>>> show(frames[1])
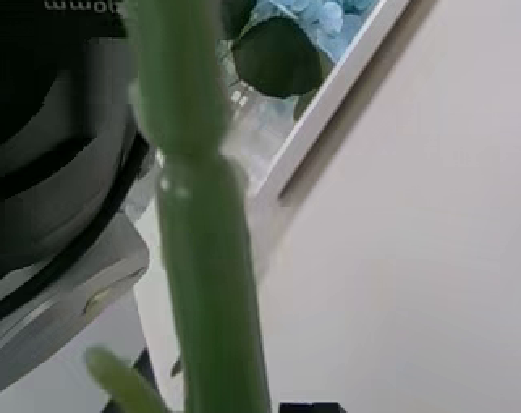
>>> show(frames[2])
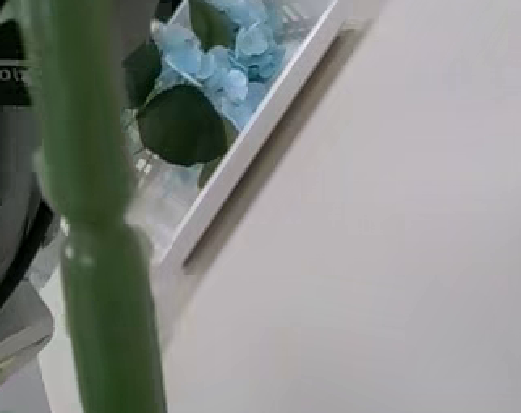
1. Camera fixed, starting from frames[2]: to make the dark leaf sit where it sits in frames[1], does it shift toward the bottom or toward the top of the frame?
toward the top
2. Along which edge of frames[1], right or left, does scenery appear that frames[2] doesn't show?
left
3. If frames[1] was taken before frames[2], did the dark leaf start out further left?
no
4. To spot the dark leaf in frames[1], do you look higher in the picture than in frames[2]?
yes
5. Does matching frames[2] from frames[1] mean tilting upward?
yes
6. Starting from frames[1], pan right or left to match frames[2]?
right
